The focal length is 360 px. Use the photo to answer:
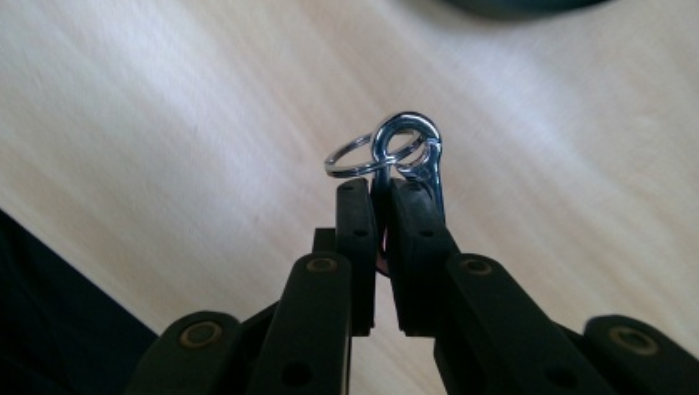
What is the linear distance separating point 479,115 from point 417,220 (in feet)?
0.407

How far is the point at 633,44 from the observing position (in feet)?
0.603

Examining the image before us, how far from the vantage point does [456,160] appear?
195 mm

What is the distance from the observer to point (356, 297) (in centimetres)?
8.0

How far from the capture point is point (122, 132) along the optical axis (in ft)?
0.589

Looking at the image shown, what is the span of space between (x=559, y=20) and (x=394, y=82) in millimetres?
87

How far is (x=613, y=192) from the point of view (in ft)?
0.680

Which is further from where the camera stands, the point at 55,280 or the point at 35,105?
the point at 55,280

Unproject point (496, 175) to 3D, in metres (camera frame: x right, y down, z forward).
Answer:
(0.081, -0.012, 0.199)

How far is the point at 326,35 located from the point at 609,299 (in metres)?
0.233

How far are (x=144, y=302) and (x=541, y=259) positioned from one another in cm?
23.4

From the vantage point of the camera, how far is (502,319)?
5.7 centimetres

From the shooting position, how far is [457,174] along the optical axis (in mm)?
197

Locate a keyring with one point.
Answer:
(387, 150)

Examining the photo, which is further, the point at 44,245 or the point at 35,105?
the point at 44,245

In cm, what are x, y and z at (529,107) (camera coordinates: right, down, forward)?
(9.4, -4.7, 18.9)

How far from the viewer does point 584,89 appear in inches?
7.43

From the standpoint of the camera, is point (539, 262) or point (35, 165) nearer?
point (35, 165)
